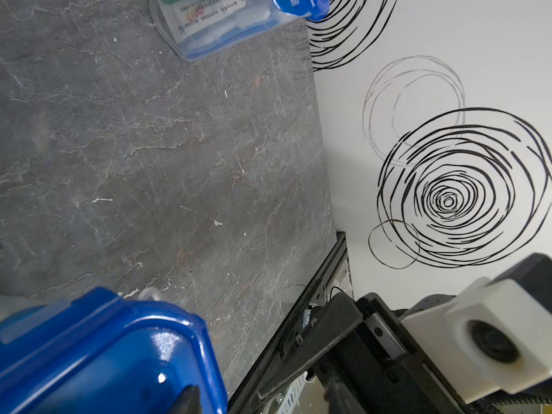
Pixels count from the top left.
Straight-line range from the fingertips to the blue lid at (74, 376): five centimetres.
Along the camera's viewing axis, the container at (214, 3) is twenty-four centimetres out.
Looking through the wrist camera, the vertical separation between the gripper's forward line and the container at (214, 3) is thirteen centimetres up.
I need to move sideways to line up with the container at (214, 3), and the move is four centimetres to the left.
